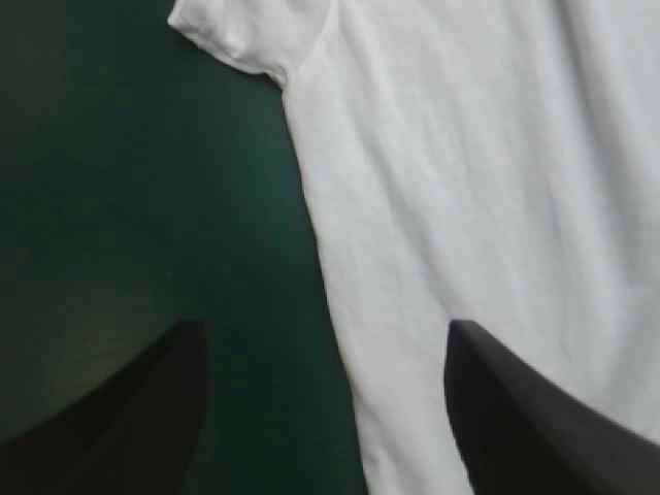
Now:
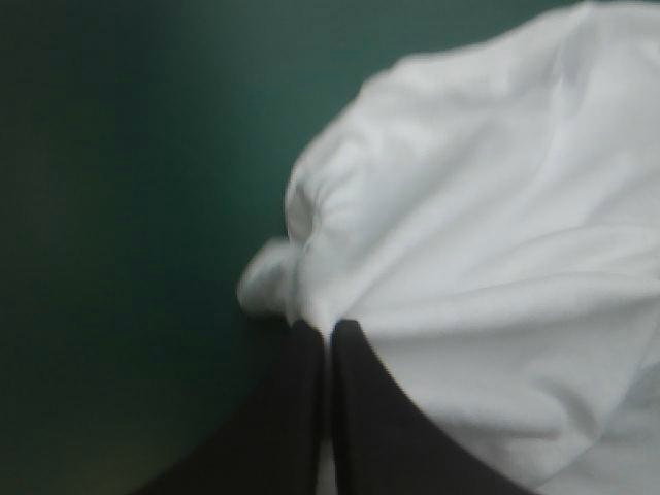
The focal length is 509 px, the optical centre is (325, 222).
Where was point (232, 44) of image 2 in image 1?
out of view
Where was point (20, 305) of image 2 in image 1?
out of view
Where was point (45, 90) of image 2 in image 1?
out of view
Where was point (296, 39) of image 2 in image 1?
out of view
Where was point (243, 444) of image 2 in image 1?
on the gripper
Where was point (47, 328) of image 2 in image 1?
out of view
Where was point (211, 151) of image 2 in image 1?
out of view
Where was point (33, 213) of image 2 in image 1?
out of view
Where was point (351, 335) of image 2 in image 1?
on the gripper
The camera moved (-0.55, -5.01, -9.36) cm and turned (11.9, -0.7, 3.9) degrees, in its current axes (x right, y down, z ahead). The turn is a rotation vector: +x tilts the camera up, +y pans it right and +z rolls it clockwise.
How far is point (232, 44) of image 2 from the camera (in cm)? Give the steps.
Match in image 1: out of view, so can't triangulate
Depth: about 39.1 cm
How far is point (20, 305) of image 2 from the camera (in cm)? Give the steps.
Match in image 1: out of view, so can't triangulate
Depth: about 34.5 cm
